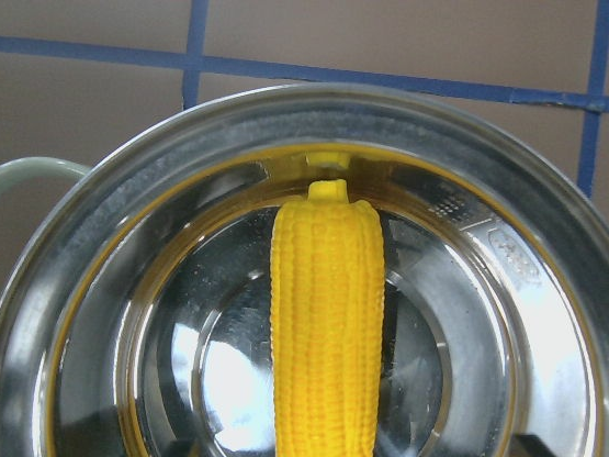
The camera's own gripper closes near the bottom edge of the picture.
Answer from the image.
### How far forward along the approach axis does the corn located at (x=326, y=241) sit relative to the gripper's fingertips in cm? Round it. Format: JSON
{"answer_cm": 5}

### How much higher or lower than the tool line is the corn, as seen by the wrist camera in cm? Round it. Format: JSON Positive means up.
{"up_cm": 6}

